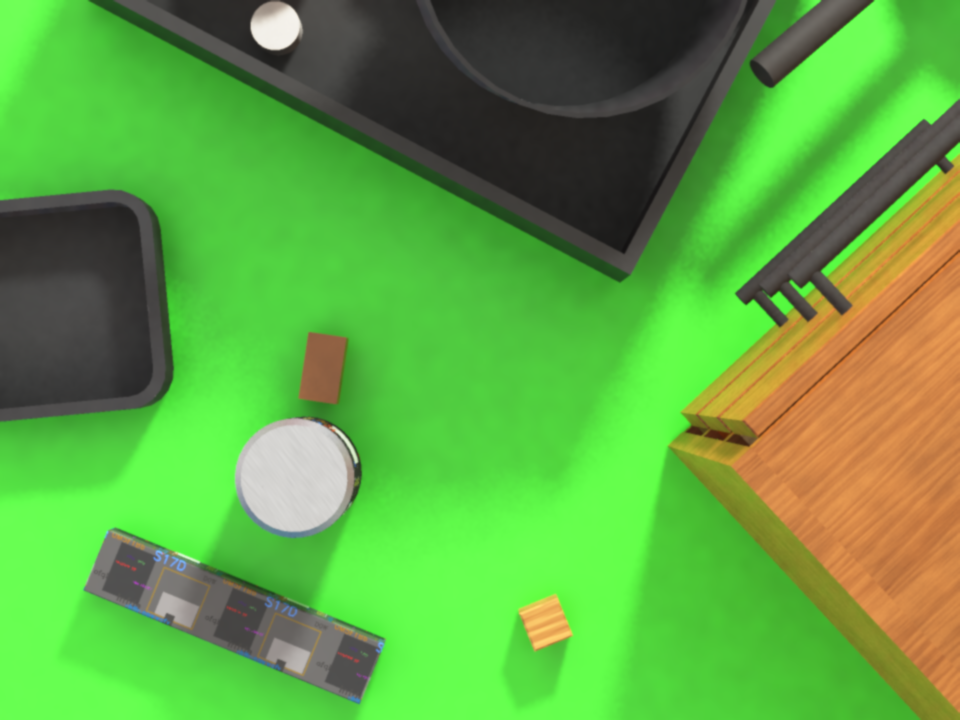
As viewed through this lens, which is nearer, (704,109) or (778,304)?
(704,109)

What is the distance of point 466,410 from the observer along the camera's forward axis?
1662mm

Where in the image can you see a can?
(298, 476)

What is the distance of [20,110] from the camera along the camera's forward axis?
166.4 cm

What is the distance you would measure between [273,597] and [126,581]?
96mm

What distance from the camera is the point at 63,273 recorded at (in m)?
1.660

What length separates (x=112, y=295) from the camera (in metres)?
1.660

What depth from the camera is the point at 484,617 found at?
1.661 m

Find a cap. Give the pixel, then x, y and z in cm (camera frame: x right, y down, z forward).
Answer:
(276, 28), at (-13.3, -21.6, 163.4)

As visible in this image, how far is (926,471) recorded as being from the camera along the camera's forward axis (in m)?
1.241

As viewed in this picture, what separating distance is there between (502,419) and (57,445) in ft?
0.969

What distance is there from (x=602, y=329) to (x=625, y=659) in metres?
0.219

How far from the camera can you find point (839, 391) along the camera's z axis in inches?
48.86

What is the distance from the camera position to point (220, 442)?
1662 mm

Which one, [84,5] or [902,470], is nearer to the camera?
[902,470]

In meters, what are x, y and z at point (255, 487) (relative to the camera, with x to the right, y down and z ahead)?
(-0.139, 0.079, 1.552)

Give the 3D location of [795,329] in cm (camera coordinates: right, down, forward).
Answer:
(18.6, -1.8, 147.8)

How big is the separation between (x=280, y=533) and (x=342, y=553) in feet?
0.375

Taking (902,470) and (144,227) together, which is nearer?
(902,470)
